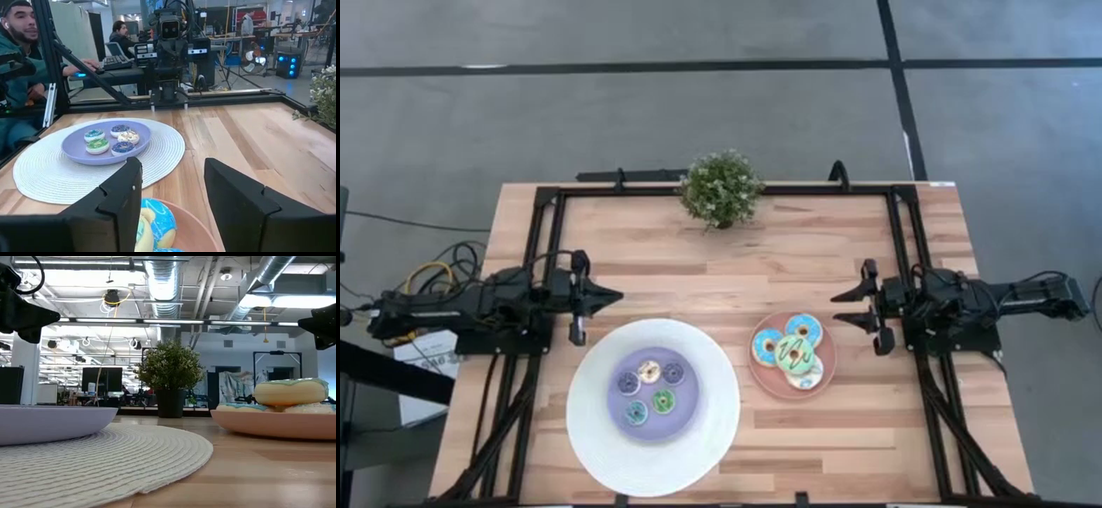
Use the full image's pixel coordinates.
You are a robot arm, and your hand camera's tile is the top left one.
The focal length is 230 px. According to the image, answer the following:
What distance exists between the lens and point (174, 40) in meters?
0.551

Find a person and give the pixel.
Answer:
(13, 89)

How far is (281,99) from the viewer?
0.752 m

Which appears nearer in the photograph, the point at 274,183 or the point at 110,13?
the point at 274,183

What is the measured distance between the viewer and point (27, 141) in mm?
544

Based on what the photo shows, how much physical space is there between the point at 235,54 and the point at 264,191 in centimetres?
406.6

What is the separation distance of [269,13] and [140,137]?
12.899 feet

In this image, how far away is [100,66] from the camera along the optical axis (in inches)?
43.29

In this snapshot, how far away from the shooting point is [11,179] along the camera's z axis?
1.315ft

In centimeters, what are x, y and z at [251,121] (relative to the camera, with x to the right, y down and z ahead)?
(21.9, -1.2, 61.6)

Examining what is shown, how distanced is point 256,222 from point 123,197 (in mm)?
39

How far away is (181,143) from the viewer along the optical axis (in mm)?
508

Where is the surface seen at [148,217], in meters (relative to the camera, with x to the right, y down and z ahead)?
(-0.023, 0.108, 0.266)

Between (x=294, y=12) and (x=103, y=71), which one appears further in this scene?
(x=294, y=12)

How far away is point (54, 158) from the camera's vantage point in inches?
18.25

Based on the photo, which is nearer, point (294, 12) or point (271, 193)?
point (271, 193)

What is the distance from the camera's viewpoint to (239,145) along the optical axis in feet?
1.620

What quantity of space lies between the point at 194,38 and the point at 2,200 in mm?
521
